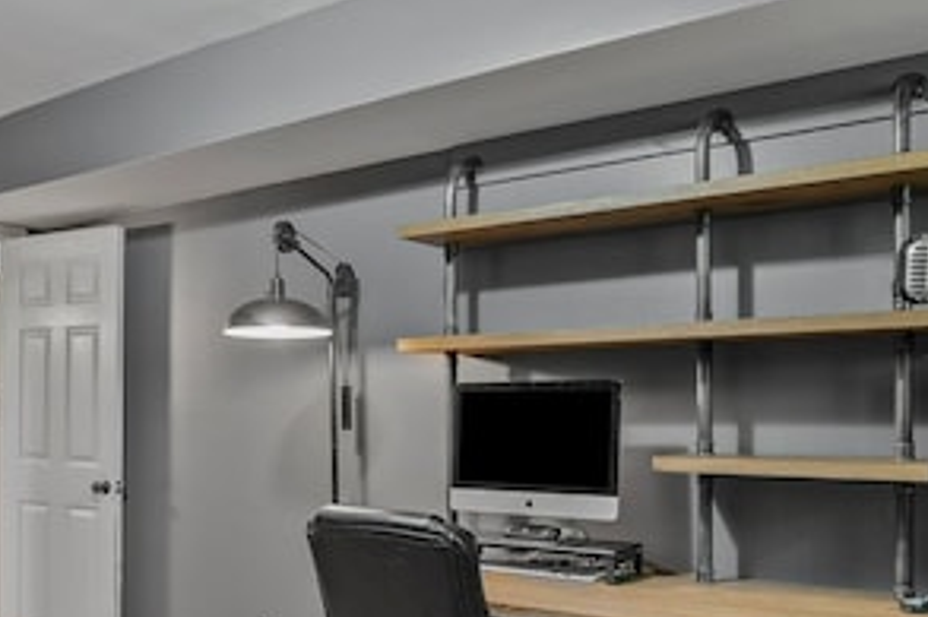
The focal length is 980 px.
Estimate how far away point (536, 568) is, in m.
2.810
